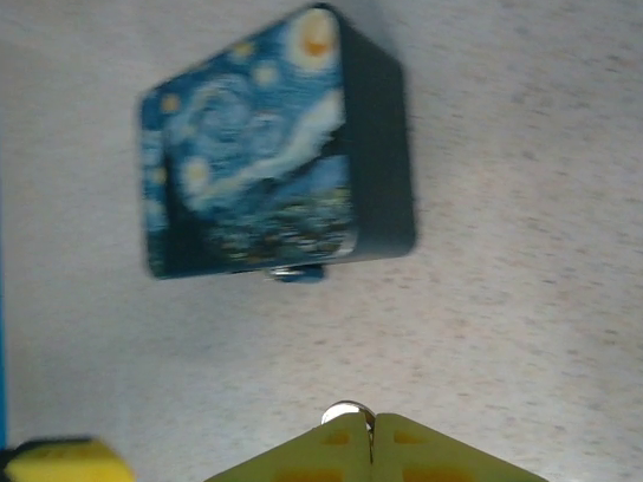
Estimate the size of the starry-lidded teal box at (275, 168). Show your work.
True size ≈ 12.9 cm
Edge pixels: (263, 30), (284, 266)
Size in pixels = √((284 - 263)² + (266 - 30)²) = 237 px
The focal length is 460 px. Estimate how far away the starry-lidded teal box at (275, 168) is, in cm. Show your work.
Depth = focal length × true size / size in pixels = 460 × 12.9 / 237 = 25.0 cm
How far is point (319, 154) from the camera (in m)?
0.23
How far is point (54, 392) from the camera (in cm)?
54.8
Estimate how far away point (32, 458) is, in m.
0.23
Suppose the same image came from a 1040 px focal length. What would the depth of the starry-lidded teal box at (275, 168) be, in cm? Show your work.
Depth = focal length × true size / size in pixels = 1040 × 12.9 / 237 = 56.6 cm
